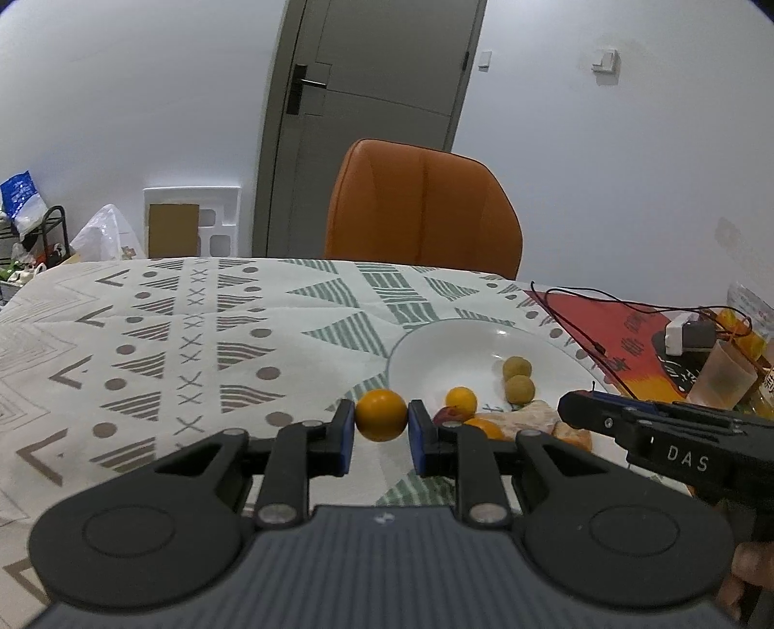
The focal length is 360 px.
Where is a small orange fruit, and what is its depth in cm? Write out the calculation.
Position in the image: (460, 398)
Edges: (448, 391), (476, 408)
Span in the image = √((476 − 448)² + (408 − 391)²) = 33 px
Physical span ≈ 2.5 cm
Depth = focal length × physical span ÷ span in the image = 360 × 2.5 ÷ 33 = 27.3 cm
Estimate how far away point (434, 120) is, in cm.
150.9
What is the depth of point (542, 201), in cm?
110.2
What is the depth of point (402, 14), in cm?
116.9
